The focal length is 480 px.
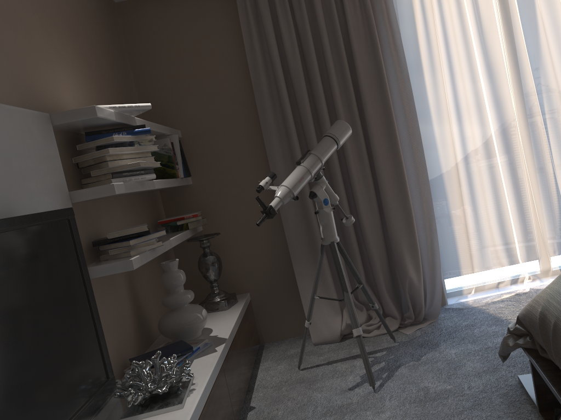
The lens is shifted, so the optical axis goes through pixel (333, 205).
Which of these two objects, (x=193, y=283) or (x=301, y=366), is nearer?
(x=301, y=366)

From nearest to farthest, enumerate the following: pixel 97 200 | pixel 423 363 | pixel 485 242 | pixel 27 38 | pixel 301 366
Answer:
pixel 27 38 < pixel 97 200 < pixel 423 363 < pixel 301 366 < pixel 485 242

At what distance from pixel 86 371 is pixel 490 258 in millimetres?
2665

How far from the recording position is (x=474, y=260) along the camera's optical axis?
347 cm

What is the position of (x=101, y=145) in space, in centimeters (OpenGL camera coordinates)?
(-104, 27, -216)

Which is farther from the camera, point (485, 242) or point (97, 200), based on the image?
point (485, 242)

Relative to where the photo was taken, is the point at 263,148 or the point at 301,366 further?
the point at 263,148

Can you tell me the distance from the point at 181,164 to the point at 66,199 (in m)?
1.13

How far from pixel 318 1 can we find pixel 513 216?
201 centimetres

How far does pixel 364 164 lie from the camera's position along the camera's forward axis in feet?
10.6

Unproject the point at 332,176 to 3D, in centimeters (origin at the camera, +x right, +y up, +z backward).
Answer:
(-1, 19, -323)

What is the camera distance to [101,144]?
2.12 meters

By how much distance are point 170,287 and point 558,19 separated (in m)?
3.05

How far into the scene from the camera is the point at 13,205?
1.61 metres

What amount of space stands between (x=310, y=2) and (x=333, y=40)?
11.7 inches

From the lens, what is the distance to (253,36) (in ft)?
10.4

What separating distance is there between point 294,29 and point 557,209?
86.3 inches

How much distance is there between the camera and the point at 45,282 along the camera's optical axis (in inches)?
57.5

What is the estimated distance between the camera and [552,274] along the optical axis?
136 inches

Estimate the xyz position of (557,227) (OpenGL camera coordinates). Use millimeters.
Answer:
(1591, -160, -3417)

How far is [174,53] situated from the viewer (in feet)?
10.7

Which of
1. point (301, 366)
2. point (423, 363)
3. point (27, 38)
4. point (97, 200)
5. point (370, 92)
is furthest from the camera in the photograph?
point (370, 92)

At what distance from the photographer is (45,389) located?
1.36 metres
